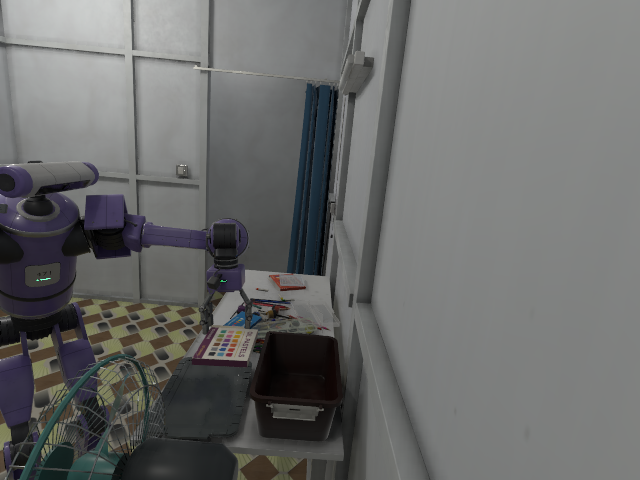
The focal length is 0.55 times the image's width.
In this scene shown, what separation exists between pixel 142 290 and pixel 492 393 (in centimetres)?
356.1

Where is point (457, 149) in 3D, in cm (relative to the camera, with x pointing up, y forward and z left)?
(10.0, 39.9, -15.2)

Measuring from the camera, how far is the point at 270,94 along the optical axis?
3.828m

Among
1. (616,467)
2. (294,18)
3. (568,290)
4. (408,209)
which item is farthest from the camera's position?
(294,18)

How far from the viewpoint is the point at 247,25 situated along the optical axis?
2826 millimetres

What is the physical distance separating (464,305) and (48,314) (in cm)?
143.1

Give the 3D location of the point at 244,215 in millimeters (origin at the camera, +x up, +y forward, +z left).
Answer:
(280, 4137, 862)

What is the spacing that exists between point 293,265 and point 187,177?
1.183m

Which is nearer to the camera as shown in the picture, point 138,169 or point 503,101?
point 503,101

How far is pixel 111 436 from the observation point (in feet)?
6.071

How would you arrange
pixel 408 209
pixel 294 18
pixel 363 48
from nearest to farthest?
pixel 408 209, pixel 363 48, pixel 294 18

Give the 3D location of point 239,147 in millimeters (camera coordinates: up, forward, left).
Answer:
(1011, 3957, 880)

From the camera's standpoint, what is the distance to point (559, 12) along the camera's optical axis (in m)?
0.242

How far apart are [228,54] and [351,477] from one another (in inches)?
116.78

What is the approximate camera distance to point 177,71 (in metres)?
2.904

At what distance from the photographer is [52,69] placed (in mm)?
2898

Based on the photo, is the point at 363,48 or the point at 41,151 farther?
the point at 41,151

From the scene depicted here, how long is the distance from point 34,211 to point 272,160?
3078 mm

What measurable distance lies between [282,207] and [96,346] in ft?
7.311

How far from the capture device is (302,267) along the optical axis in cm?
324.1

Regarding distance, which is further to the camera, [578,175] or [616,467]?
[578,175]

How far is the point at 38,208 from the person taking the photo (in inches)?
40.72

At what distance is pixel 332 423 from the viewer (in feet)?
2.974
